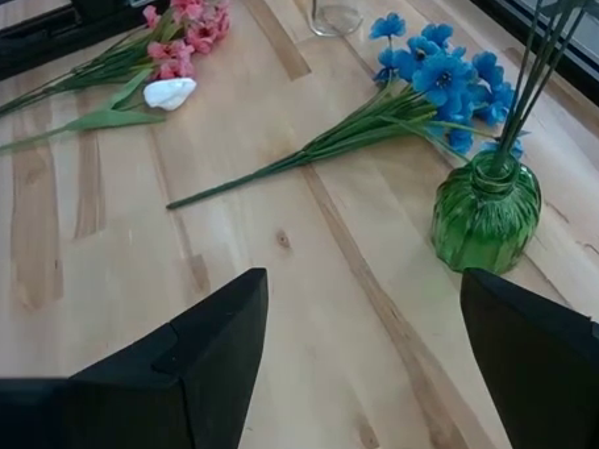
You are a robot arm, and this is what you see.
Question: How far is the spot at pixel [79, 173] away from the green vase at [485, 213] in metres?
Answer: 0.359 metres

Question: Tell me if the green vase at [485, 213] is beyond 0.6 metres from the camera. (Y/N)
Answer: N

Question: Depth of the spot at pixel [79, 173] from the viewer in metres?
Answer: 0.413 metres

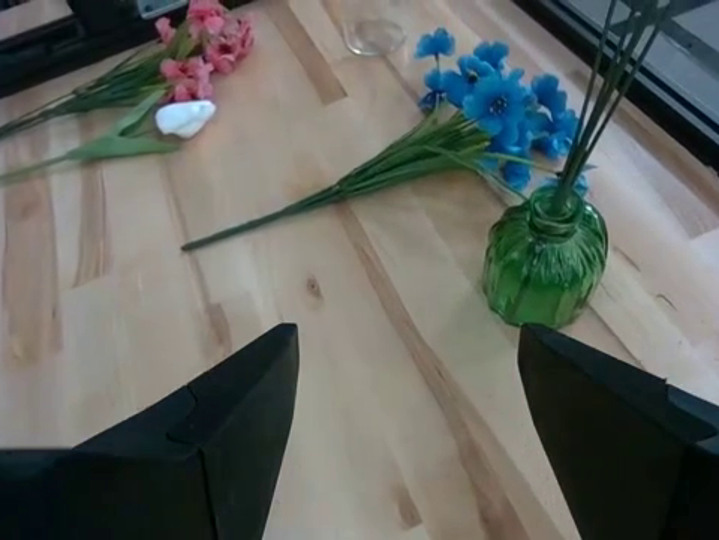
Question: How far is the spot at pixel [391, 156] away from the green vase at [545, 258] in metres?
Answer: 0.150 metres

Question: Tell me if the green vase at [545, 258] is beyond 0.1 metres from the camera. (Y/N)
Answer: Y

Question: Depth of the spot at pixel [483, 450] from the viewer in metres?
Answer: 0.255 metres

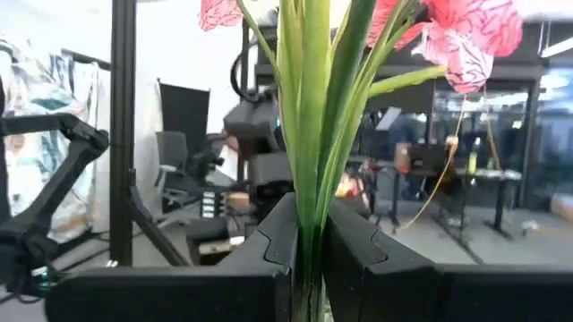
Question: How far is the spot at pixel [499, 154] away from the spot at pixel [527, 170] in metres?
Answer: 0.470 metres

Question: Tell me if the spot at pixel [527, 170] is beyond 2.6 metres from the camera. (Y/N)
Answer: Y

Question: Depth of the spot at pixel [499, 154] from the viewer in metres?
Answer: 4.106 metres

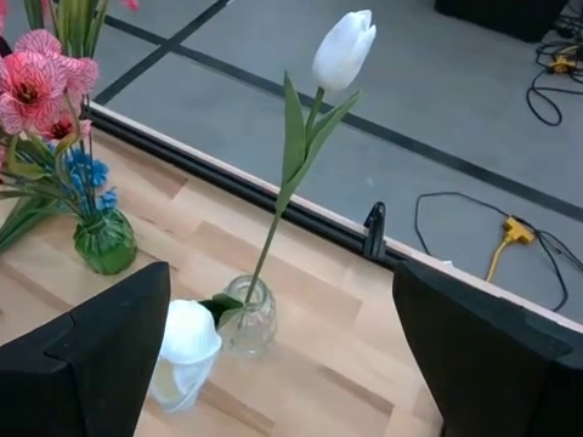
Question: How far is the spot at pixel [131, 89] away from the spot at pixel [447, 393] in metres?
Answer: 2.034 metres

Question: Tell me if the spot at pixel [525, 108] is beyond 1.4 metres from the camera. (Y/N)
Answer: Y

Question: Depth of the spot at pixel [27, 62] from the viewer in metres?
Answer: 0.144 metres

